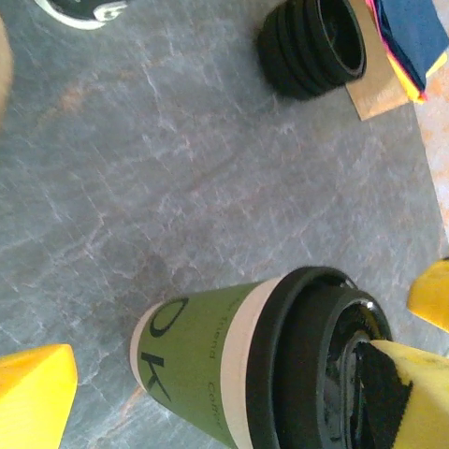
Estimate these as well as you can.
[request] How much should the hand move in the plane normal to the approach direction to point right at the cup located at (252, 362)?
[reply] Right: 1.3 cm and down: 3.0 cm
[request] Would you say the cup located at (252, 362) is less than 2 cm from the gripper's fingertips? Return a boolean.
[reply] False
